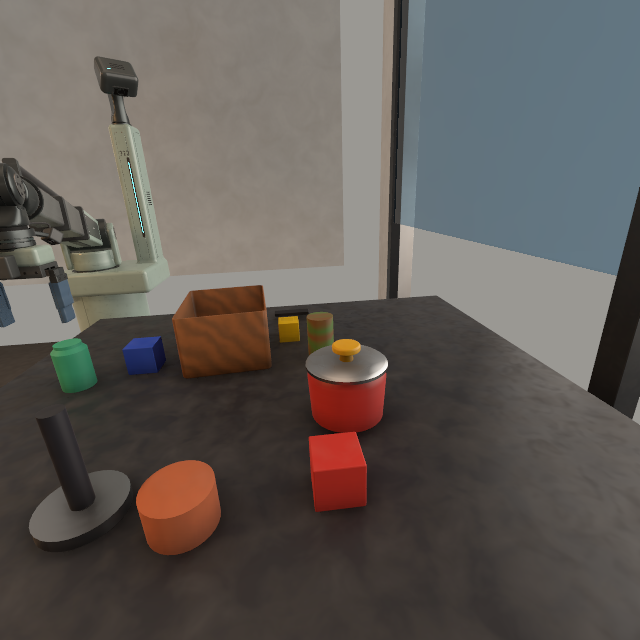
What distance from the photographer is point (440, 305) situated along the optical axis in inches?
42.82

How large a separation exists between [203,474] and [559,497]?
40.9 cm

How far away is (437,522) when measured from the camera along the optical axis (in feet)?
1.249

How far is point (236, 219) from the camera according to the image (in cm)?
524.4

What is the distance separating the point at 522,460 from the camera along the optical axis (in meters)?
0.462

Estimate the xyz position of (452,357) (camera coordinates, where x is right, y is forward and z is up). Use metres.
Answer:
(0.286, 0.750, -0.081)

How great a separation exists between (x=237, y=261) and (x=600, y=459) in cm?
537.9

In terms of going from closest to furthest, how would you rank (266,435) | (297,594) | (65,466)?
(297,594) < (65,466) < (266,435)

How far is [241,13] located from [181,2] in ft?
2.398

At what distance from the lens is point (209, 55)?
4532 mm

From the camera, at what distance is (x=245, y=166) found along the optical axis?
16.455 feet

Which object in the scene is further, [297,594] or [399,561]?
[399,561]

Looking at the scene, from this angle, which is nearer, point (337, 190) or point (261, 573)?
point (261, 573)

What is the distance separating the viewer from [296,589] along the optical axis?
0.322 metres

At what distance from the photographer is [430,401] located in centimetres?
59.8

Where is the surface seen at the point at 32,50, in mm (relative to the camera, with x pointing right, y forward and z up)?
(-3568, 4319, 3345)

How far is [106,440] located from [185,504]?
26.6 centimetres

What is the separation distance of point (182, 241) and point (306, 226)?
6.212 feet

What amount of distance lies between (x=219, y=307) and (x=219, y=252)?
4784mm

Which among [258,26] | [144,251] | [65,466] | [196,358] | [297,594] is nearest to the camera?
[297,594]

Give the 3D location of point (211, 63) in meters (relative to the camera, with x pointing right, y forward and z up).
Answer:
(-1.423, 4.563, 3.363)

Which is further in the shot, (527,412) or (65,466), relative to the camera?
(527,412)

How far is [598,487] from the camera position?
416 millimetres
